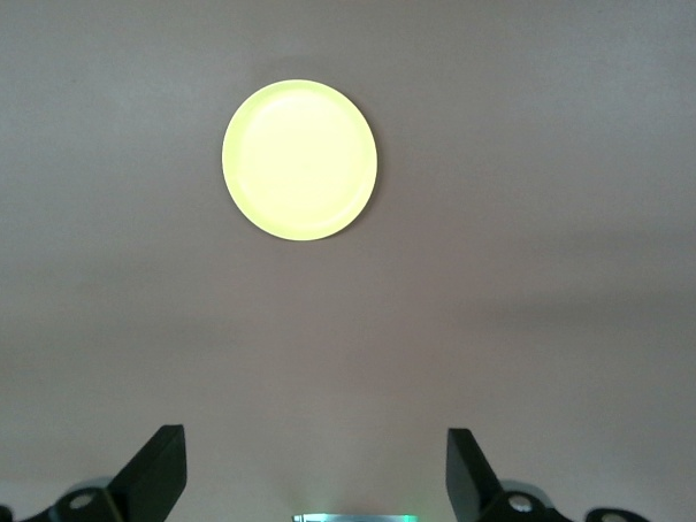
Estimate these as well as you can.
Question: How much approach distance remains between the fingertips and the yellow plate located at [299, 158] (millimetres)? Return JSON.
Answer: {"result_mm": 397}

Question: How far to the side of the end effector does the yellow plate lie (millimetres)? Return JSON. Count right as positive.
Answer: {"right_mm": -47}

